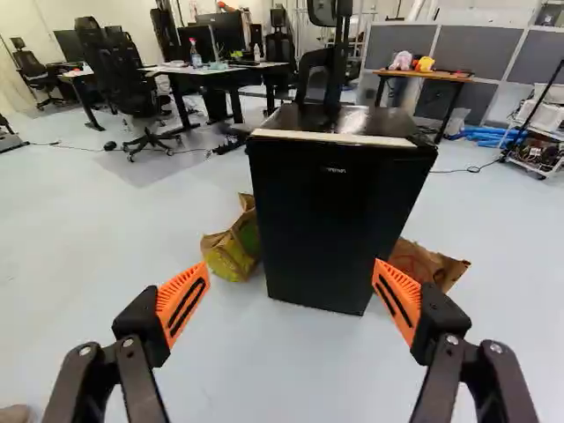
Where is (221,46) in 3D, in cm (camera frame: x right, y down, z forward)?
(-71.5, -180.0, 212.7)

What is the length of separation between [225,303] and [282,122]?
0.866 m

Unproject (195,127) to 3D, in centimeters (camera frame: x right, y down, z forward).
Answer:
(-145.4, -142.0, 316.5)

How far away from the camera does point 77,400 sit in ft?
0.257

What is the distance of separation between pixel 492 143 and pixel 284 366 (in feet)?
10.658

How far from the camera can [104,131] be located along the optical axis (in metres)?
3.147

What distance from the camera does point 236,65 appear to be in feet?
6.544

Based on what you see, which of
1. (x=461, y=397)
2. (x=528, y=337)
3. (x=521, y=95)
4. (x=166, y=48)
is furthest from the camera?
(x=166, y=48)

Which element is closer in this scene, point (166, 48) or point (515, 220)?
point (515, 220)

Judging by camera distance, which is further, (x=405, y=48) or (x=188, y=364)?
(x=405, y=48)

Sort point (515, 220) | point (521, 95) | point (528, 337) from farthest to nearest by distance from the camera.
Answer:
point (521, 95) > point (515, 220) > point (528, 337)

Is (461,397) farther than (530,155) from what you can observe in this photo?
No

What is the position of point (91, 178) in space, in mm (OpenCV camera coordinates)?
(-1966, -418, 2022)

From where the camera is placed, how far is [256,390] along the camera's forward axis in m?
0.774

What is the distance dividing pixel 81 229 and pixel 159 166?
3.190ft

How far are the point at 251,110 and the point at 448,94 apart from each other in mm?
2982

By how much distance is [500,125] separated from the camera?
2.515 metres

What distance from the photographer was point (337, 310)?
97.8 cm

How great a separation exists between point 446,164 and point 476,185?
0.395 metres

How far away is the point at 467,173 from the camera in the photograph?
1983mm

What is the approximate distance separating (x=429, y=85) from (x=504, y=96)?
0.821 meters

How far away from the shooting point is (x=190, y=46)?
2047 mm

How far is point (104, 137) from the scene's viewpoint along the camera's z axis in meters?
2.913
